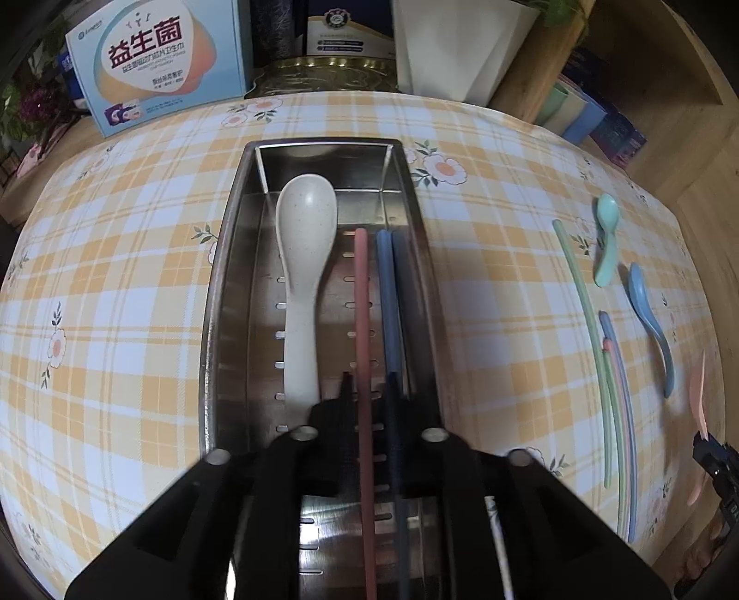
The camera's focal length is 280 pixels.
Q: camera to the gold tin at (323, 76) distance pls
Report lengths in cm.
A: 31.9 cm.
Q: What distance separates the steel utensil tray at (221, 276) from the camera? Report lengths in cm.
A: 10.9 cm.
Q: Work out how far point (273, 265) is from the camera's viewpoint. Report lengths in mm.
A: 157 mm.
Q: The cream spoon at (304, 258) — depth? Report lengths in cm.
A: 14.4 cm.
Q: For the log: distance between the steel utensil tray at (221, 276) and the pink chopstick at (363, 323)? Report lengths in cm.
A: 7.2 cm.
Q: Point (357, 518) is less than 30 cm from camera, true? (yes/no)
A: Yes.
